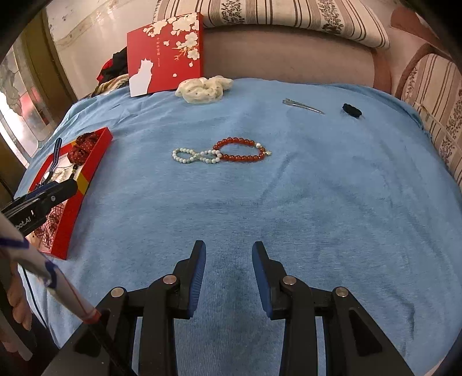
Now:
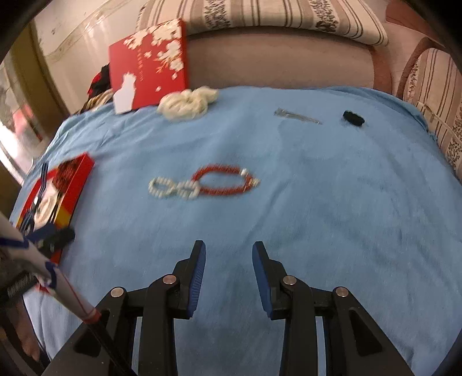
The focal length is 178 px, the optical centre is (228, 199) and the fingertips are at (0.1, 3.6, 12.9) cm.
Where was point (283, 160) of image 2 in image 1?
[291, 138]
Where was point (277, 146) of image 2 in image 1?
[286, 128]
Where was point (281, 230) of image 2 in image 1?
[289, 190]
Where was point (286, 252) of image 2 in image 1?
[295, 206]
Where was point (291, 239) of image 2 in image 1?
[298, 196]
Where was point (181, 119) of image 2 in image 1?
[198, 102]
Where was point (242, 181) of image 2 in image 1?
[257, 151]
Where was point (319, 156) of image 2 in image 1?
[321, 138]
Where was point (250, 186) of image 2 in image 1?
[264, 156]
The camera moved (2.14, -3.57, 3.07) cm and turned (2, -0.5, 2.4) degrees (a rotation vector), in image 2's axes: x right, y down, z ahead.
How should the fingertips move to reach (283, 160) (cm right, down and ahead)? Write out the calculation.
Match in image 1: (291, 138)
Lens distortion: too large to triangulate
Depth ≈ 20.7 cm
Right of the camera ≈ 6.9 cm
Down from the camera ≈ -4.8 cm
Offset = (right, down, depth) − fingertips = (6.9, -4.8, 20.7) − (0.1, 3.6, 12.9) = (6.8, -8.4, 7.8) cm
Between the fingers? no
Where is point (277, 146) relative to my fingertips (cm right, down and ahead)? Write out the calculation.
Match in image 1: (286, 128)
Lens distortion: too large to triangulate
Depth ≈ 22.2 cm
Right of the camera ≈ 6.6 cm
Down from the camera ≈ -6.9 cm
Offset = (right, down, depth) − fingertips = (6.6, -6.9, 22.2) − (0.1, 3.6, 12.9) = (6.5, -10.5, 9.3) cm
Between the fingers? no
